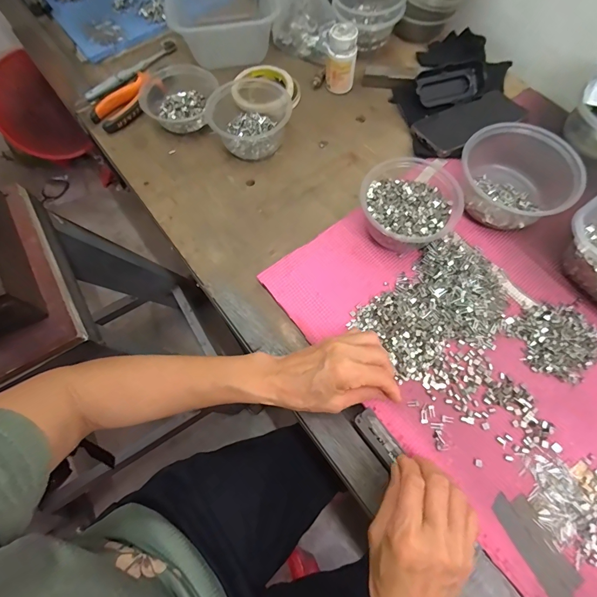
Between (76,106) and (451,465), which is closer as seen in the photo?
(451,465)

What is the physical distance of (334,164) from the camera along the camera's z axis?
521 mm

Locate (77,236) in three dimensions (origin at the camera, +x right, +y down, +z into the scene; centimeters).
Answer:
(-41.6, -11.8, 66.9)

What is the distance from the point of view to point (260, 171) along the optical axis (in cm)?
51.2

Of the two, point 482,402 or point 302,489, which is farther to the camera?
point 302,489

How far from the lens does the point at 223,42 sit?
550mm

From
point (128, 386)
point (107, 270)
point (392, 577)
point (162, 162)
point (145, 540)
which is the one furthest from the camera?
point (107, 270)

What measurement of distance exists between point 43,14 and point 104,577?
0.88 m

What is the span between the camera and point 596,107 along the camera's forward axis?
18.06 inches

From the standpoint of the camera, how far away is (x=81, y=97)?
554mm

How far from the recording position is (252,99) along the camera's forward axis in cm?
55.6

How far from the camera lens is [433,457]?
1.172 feet

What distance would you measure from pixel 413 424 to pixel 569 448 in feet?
0.51

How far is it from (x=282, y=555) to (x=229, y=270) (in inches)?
16.84

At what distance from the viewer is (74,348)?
0.47 m

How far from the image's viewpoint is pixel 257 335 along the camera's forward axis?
0.42m

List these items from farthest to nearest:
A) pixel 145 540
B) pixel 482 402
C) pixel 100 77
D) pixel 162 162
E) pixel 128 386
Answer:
pixel 100 77 → pixel 162 162 → pixel 145 540 → pixel 482 402 → pixel 128 386

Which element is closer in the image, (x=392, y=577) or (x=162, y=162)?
(x=392, y=577)

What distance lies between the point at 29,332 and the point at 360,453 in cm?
44.5

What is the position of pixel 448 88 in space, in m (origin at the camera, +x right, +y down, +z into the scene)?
(0.236, -0.332, 0.559)

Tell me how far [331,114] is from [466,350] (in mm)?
404

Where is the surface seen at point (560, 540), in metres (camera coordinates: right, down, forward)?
(0.242, 0.223, 0.327)

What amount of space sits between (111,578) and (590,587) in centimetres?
40.4
